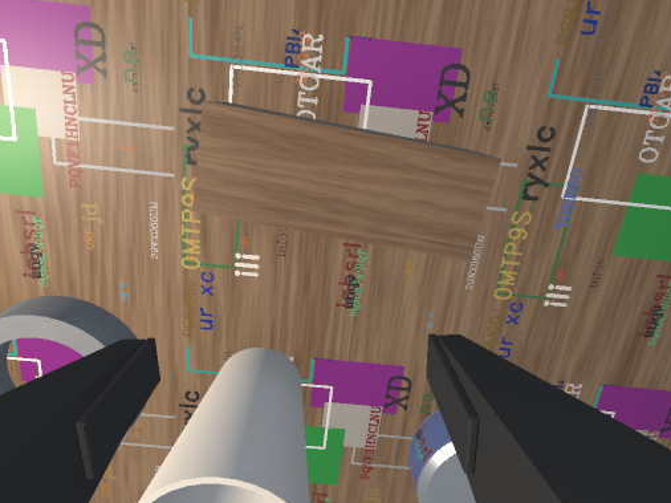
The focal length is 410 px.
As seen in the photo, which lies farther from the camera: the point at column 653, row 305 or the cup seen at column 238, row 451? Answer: The point at column 653, row 305
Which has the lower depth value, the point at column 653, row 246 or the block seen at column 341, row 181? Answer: The block seen at column 341, row 181
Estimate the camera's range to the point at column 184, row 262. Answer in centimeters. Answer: 23.7cm
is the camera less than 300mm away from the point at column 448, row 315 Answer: Yes
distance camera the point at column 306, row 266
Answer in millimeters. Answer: 239mm
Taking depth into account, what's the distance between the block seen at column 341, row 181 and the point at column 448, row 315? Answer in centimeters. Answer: 11.9cm
